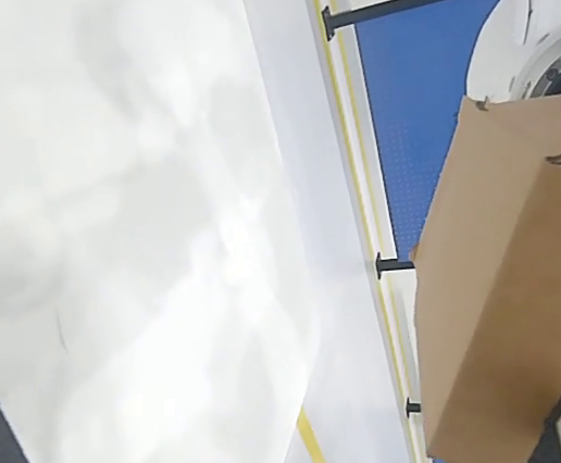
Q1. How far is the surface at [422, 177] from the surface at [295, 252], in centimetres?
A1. 282.0 cm

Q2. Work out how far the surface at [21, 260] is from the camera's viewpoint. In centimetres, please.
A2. 23.7 cm

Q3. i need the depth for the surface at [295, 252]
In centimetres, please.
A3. 58.4 cm

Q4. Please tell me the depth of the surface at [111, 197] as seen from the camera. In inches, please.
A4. 12.0 in

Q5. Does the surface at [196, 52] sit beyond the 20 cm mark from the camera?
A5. Yes

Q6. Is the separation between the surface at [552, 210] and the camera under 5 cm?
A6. No

